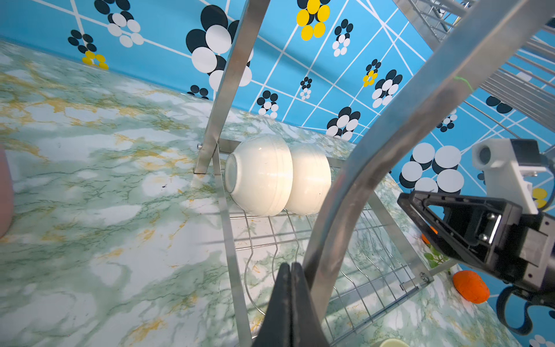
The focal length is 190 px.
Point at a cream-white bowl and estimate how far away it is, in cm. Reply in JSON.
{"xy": [259, 164], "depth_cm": 25.2}
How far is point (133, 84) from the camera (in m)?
0.400
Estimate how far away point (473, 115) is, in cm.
69.5
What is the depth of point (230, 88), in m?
0.251
